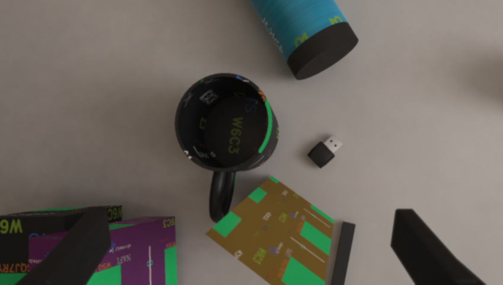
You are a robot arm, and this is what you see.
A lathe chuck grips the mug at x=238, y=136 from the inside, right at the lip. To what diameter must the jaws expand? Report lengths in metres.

0.068

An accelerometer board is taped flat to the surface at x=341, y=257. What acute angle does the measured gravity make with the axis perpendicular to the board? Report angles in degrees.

0

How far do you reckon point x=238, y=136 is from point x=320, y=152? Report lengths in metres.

0.075

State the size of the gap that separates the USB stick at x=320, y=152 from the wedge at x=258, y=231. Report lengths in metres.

0.030

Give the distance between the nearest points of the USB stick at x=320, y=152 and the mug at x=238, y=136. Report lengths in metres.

0.029

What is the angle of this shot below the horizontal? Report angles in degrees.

80

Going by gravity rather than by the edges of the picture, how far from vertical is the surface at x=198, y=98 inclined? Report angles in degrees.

0

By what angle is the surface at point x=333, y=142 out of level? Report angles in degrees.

0

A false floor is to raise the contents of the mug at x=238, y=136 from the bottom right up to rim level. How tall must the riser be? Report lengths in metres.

0.067

